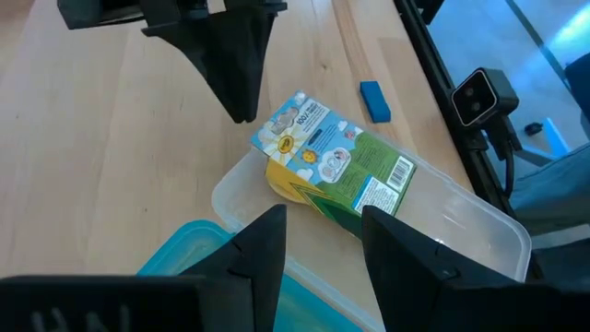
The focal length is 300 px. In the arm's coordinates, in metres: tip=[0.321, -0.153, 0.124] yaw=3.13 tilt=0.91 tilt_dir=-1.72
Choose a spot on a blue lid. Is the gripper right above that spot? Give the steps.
Blue lid: pixel (306, 314)
Where the gripper would land: (281, 285)
Error right in the image ~ 0.018 m
Error up in the image ~ -0.019 m
Image right, in the arm's axes = (cos(yaw), sin(yaw)) = (cos(3.13), sin(3.13)) = (-1.000, 0.012)
Image up, in the arm's axes = (-sin(yaw), cos(yaw)) = (-0.012, -1.000)
Move = error right * image right + error up * image up = 0.018 * (-1.000, 0.012) + (-0.019) * (-0.012, -1.000) = (-0.018, 0.019) m
Target = tip + move = (0.321, -0.153) + (-0.018, 0.019) = (0.303, -0.134) m
Distance to move = sqrt((-0.018)**2 + 0.019**2) = 0.026 m
Lined up (within 0.02 m)? 0.026 >= 0.02, so no
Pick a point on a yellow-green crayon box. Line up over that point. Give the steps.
Yellow-green crayon box: pixel (336, 170)
Where the gripper would land: (281, 285)
Error right in the image ~ 0.032 m
Error up in the image ~ 0.072 m
Image right, in the arm's axes = (cos(yaw), sin(yaw)) = (cos(3.13), sin(3.13)) = (-1.000, 0.012)
Image up, in the arm's axes = (-sin(yaw), cos(yaw)) = (-0.012, -1.000)
Move = error right * image right + error up * image up = 0.032 * (-1.000, 0.012) + 0.072 * (-0.012, -1.000) = (-0.033, -0.072) m
Target = tip + move = (0.321, -0.153) + (-0.033, -0.072) = (0.288, -0.225) m
Distance to move = sqrt((-0.033)**2 + (-0.072)**2) = 0.079 m
Lined up before the move (within 0.02 m)? 0.079 >= 0.02, so no
